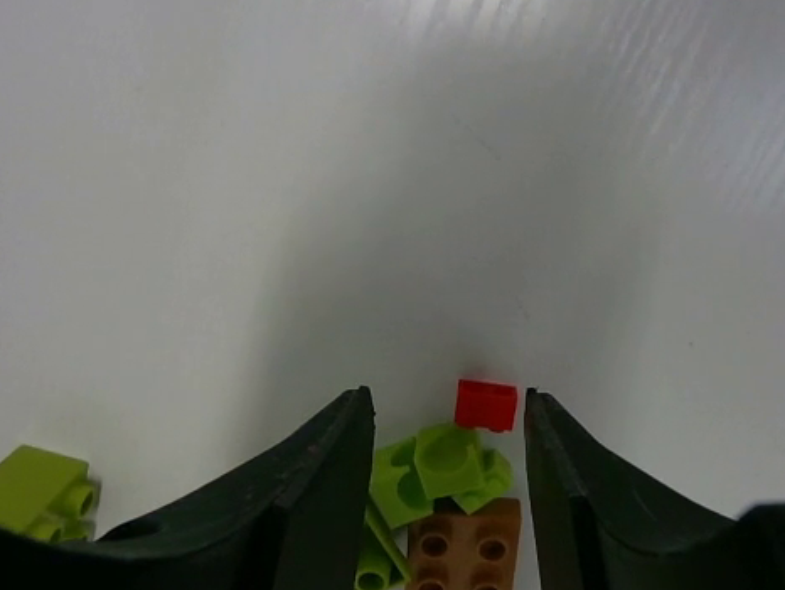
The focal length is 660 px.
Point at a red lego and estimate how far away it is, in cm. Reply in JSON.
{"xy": [487, 405], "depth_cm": 17.4}
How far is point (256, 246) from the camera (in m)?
0.165
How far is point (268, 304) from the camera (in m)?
0.171
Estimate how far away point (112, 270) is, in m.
0.168
